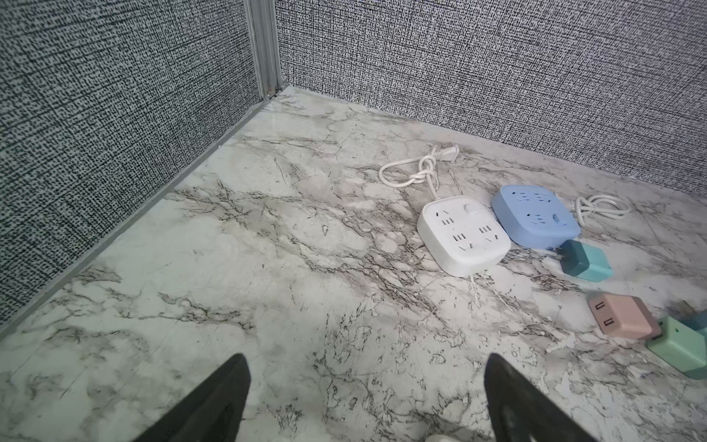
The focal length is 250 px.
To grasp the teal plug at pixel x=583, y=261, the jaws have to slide right.
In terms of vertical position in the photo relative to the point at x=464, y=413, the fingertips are further up.
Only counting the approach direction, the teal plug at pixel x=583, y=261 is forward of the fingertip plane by 19.8 cm.
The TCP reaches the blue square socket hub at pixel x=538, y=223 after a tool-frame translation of 24.4 cm to the right, 6.1 cm down and 24.2 cm forward.
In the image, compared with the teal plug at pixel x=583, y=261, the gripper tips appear lower.
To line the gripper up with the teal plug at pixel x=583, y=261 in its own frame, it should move 28.1 cm to the right and 9.0 cm down.
